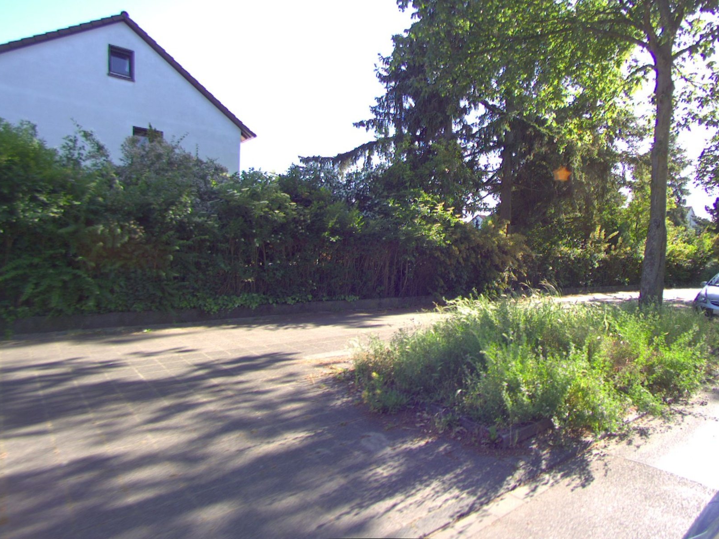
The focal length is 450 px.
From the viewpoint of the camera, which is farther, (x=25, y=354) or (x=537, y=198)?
(x=537, y=198)

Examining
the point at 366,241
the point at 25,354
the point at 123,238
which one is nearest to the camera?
the point at 25,354

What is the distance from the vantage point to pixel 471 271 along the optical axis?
44.9 feet

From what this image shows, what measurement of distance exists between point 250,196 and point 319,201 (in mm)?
1518

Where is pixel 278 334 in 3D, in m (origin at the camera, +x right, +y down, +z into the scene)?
(-1.34, 1.04, 7.53)

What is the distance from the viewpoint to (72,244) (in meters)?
7.26

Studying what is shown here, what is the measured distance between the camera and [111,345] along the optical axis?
646 centimetres

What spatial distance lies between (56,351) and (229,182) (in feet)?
17.3

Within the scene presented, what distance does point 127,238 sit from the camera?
24.5 ft

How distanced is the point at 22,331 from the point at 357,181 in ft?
26.3

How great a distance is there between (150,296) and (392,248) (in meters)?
5.90

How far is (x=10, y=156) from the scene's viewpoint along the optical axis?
6.56 m

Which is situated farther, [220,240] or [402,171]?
[402,171]

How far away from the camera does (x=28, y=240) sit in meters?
7.02

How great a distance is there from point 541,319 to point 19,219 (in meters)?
7.32

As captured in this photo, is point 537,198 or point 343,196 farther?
point 537,198

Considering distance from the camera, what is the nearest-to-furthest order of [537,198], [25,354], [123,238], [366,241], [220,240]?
1. [25,354]
2. [123,238]
3. [220,240]
4. [366,241]
5. [537,198]

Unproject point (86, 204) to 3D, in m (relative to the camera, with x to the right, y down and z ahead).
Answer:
(-4.25, -0.97, 7.14)

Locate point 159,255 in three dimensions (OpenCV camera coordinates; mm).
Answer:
(-3614, -251, 8281)

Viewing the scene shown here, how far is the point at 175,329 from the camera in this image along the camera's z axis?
7.71 meters

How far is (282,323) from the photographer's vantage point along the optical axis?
8.48m

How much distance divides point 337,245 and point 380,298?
1957 mm

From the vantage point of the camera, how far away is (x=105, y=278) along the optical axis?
767 centimetres
